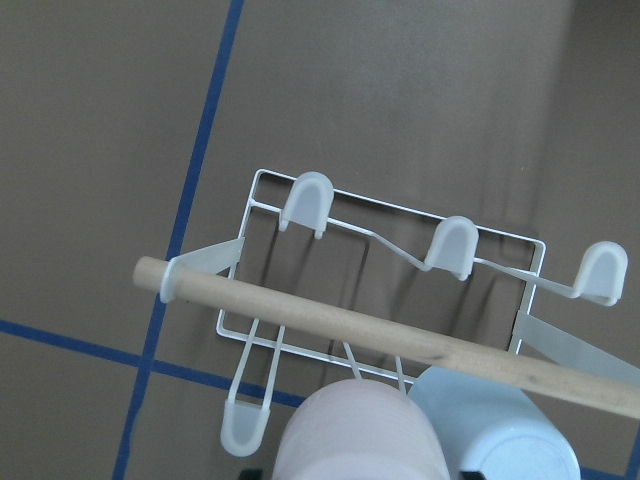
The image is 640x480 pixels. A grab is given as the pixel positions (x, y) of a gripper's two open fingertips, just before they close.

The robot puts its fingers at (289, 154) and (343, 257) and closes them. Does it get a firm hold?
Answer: Yes

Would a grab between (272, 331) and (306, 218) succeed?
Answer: No

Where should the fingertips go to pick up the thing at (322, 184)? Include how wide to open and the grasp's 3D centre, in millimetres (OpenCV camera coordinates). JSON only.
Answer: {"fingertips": [[270, 194], [350, 218]], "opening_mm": 43, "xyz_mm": [-5, -16, 235]}

